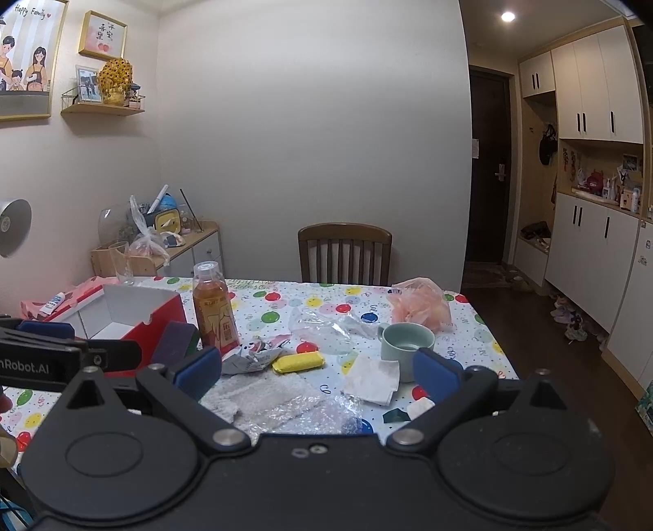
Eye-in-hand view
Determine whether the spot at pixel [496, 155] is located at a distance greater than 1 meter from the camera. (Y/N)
Y
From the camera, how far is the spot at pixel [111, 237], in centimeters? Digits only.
100.3
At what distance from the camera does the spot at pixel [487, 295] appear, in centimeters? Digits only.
231.3
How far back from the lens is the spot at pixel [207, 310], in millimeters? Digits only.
478
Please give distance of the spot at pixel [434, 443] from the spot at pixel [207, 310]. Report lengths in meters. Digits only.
0.470
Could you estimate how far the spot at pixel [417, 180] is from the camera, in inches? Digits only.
51.7
